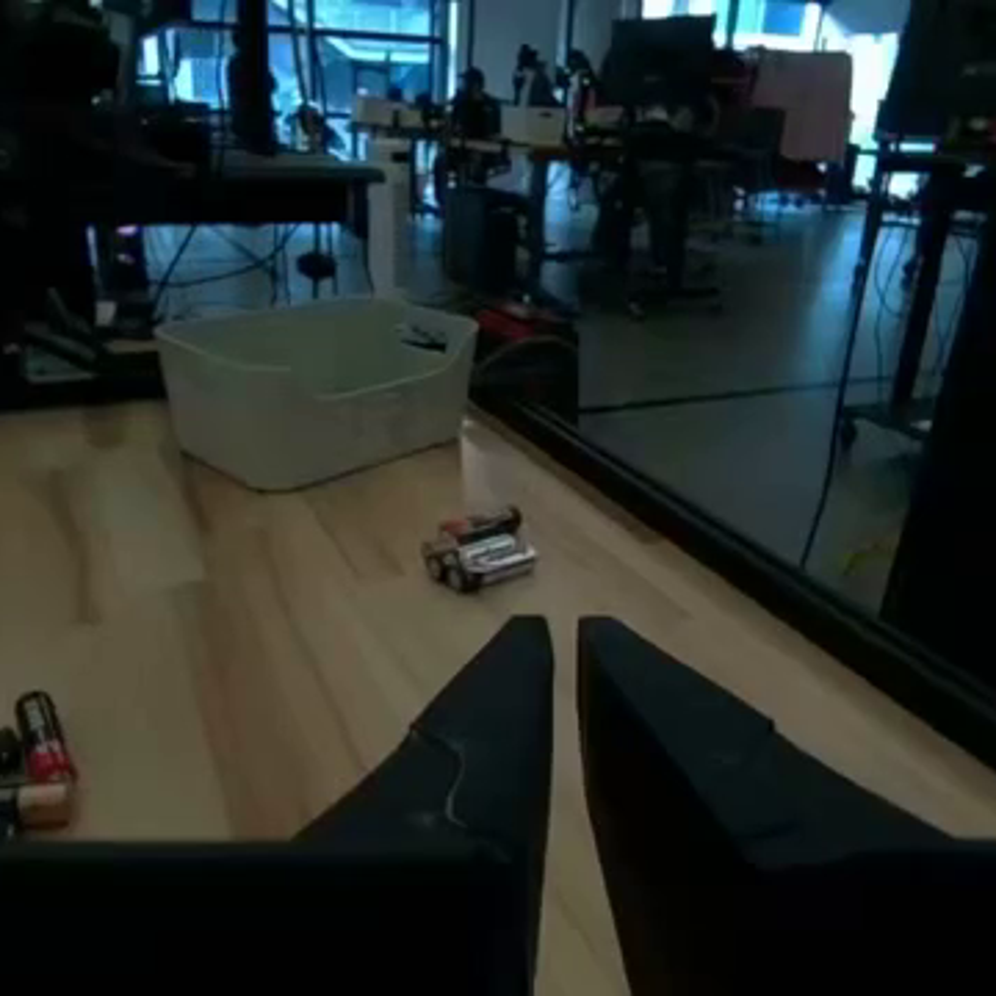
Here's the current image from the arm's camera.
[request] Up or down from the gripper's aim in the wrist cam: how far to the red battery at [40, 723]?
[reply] 13.4cm down
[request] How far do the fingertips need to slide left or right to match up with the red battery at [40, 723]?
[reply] 16.9cm to the left
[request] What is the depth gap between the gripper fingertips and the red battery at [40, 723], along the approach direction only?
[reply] about 18.0cm
